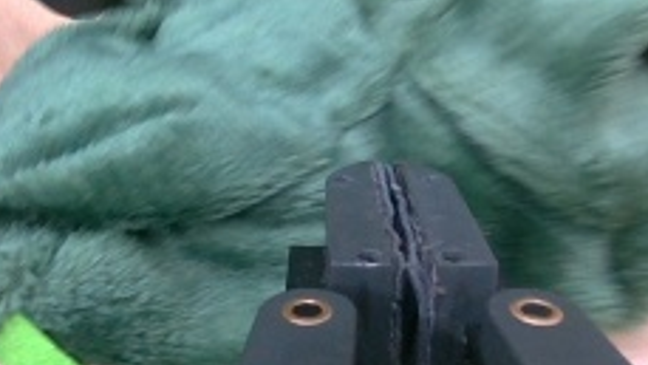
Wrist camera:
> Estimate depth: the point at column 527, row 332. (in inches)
2.6 in
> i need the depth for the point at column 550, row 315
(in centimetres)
6.9 cm
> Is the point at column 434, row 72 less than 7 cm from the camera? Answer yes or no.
no
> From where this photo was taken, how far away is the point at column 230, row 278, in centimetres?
11.4 cm
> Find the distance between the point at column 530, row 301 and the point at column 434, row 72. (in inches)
2.6 in
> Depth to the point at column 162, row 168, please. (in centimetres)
12.2 cm
